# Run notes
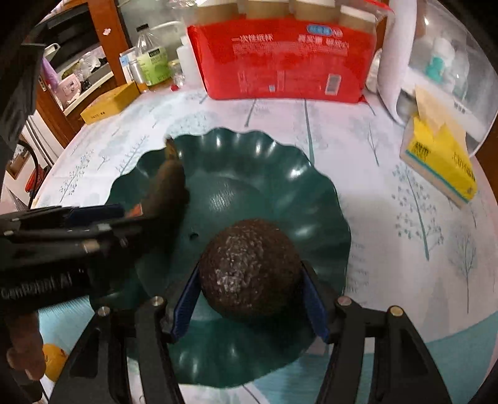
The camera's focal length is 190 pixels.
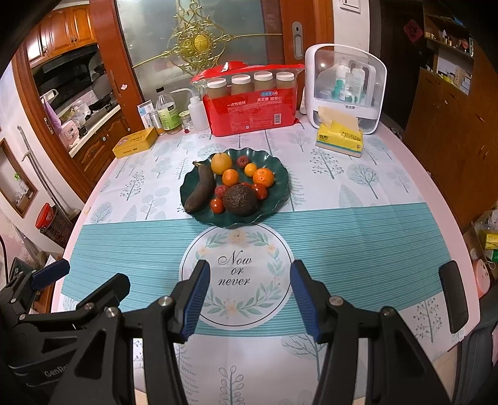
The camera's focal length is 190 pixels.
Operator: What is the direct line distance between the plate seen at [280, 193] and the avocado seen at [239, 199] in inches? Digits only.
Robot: 3.7
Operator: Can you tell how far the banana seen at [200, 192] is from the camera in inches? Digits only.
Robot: 15.3
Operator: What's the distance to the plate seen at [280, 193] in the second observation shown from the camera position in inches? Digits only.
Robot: 15.0
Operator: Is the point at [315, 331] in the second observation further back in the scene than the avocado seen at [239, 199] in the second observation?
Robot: No.
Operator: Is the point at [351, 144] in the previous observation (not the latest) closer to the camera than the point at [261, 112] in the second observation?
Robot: Yes.
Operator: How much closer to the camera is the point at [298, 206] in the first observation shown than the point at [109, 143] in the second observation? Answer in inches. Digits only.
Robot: 44.9
